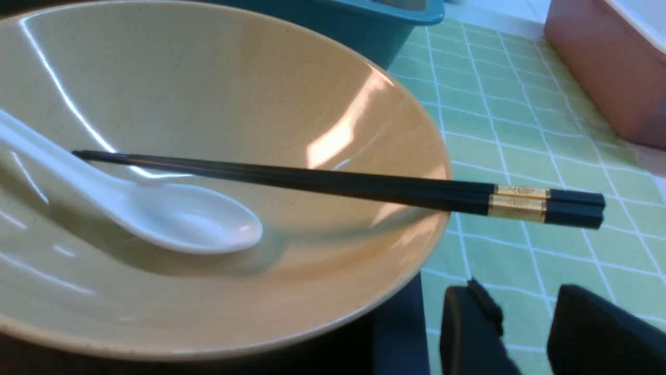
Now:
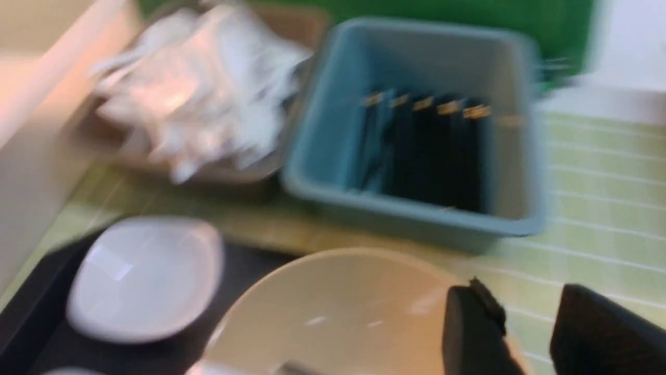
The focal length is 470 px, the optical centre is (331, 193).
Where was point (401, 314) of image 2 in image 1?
[260, 85]
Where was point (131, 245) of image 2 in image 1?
out of view
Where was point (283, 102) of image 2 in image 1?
out of view
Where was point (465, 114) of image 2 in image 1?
out of view
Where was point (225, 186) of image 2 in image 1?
out of view
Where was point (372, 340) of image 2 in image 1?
[217, 127]
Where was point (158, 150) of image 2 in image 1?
out of view
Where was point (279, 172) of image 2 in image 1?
out of view
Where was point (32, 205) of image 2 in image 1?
out of view
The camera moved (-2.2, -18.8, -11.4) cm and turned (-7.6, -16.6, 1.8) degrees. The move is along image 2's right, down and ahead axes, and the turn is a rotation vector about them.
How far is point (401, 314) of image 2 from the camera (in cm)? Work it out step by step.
Same point in image 1: (260, 85)
Lens distortion: small
With the camera's turn undone = (260, 85) rotated by (7.6, 16.6, -1.8) degrees = (393, 17)
Disparity in y = 17 - 314 = -297 px
Pixels from centre = 17 - 193 = -176 px
Depth = (focal length * move down - pixels from centre * move ahead) / disparity = (470 * (-18.8) - (-176) * (-11.4)) / (-297) = (-8836 - 2006.4) / (-297) = -10842.4 / (-297) = 36.5 cm
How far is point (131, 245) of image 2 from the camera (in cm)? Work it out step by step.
Same point in image 1: out of view, so can't triangulate
Depth by eye ≈ 45.4 cm
